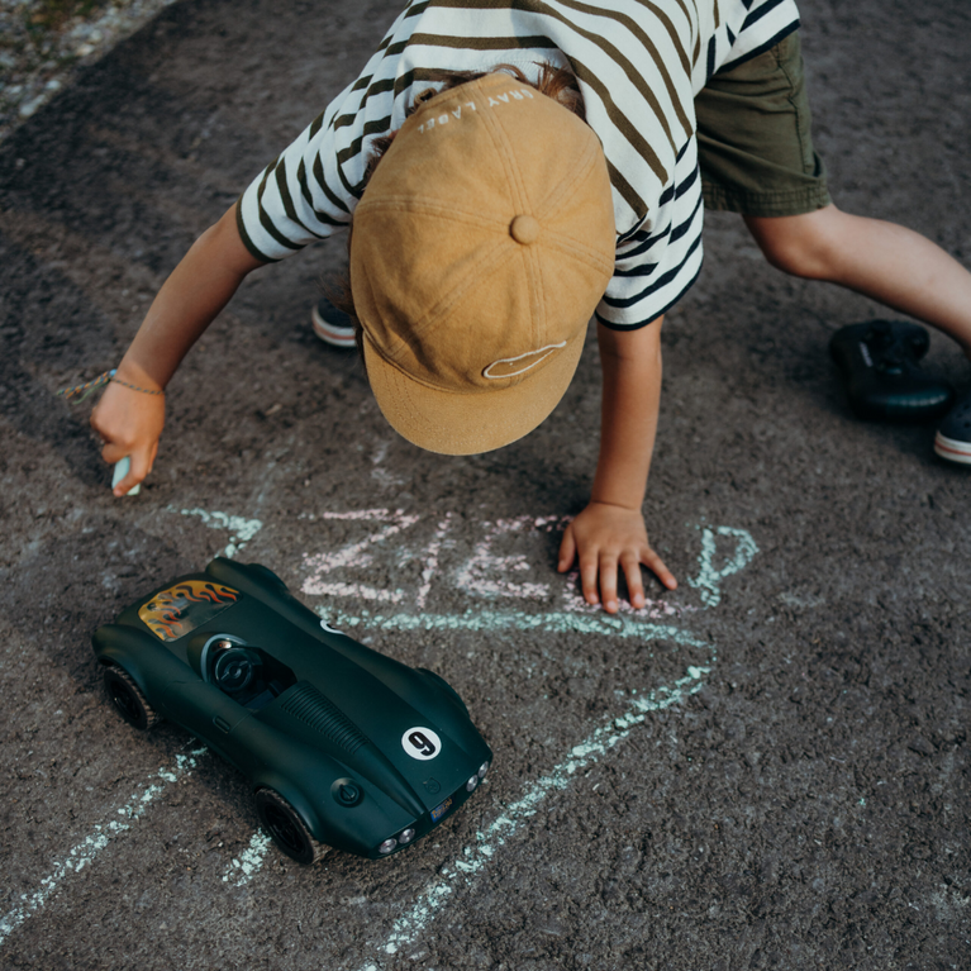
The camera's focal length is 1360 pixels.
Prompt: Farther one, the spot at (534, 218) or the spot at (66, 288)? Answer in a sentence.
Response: The spot at (66, 288) lies farther out.

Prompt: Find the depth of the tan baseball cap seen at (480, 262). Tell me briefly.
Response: Somewhere near 82.8 cm.

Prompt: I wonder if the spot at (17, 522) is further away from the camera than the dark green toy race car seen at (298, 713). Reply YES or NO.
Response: YES

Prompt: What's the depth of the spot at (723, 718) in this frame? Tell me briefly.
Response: Roughly 102.3 cm from the viewpoint.

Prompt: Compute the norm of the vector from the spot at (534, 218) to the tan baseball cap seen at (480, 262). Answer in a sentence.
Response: It's about 4.4 cm.

